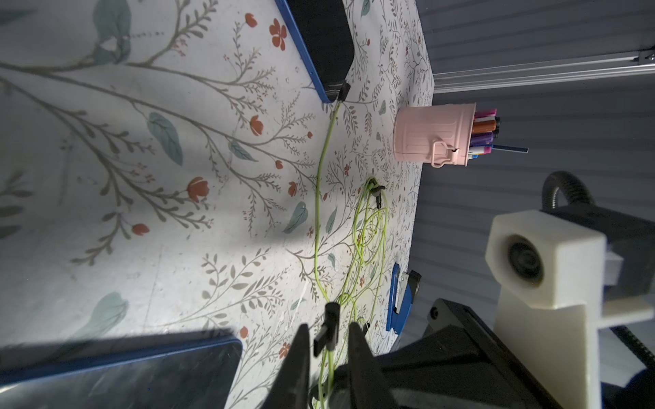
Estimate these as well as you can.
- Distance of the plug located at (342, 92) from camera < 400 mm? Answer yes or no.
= Yes.
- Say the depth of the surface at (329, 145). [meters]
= 0.226
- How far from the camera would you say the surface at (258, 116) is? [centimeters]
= 14.9
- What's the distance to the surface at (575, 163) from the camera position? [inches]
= 21.7
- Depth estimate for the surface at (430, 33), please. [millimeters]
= 528
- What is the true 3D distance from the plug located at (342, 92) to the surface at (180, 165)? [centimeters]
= 16.5
